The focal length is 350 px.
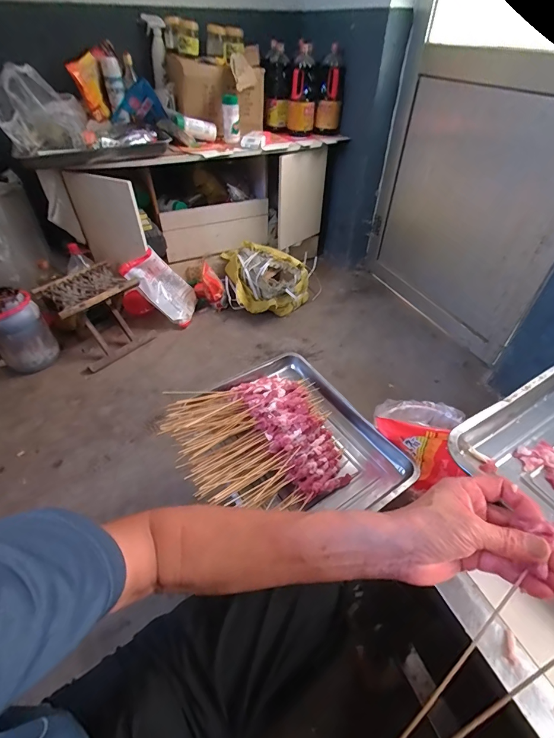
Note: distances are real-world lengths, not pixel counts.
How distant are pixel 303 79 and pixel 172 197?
0.661 meters

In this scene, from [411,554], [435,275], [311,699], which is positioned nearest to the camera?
[411,554]

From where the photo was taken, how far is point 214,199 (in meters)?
1.458

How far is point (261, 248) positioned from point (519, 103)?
3.063ft

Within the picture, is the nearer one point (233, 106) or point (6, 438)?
point (6, 438)

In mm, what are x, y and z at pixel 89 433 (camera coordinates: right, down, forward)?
(-555, 189, 1048)

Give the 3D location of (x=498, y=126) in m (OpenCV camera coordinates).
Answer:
(0.679, -0.744, 1.080)

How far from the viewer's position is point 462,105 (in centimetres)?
113.2

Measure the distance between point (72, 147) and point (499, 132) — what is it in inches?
53.40

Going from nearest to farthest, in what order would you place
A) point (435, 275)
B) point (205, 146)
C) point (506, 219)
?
point (506, 219), point (205, 146), point (435, 275)

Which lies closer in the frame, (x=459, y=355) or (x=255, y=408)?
(x=255, y=408)

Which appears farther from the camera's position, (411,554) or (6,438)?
(6,438)

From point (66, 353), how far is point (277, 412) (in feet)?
3.037

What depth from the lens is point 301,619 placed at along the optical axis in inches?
14.40

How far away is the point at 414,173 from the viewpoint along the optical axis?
1.381 m

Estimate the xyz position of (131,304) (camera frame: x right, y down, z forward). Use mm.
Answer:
(-631, -279, 1539)

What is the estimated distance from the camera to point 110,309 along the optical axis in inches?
49.00

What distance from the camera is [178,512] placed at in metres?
0.349

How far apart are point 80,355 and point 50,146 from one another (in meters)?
0.653

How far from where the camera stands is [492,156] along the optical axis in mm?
1136

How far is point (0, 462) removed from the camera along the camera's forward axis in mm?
974

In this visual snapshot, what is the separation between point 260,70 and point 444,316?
1186mm

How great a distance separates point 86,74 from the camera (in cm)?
124.0
